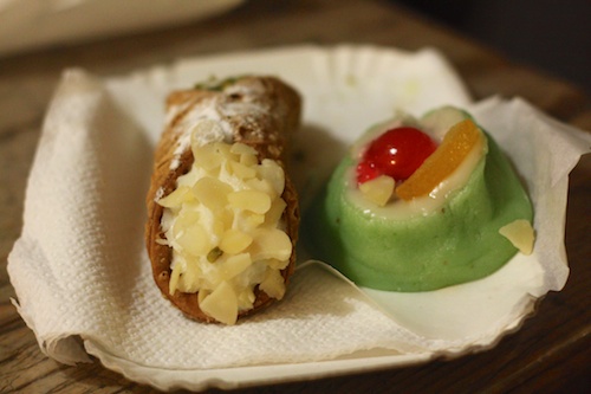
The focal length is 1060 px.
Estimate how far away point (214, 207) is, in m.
0.30
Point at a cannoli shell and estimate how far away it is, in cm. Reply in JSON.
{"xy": [245, 131], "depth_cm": 33.7}
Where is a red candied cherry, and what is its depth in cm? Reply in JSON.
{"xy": [395, 154], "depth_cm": 33.1}
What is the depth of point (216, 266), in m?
0.30
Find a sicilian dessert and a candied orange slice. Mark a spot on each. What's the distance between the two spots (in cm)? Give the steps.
Sicilian dessert: at (223, 199), depth ≈ 30.5 cm
Candied orange slice: at (442, 160), depth ≈ 32.8 cm
Gap across the image ≈ 6.7 cm
Depth gap = 32.8 − 30.5 = 2.3 cm
Straight-line distance = √(gap across the image² + depth gap²) = √(6.7² + 2.3²) = 7.1 cm
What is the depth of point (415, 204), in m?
0.33
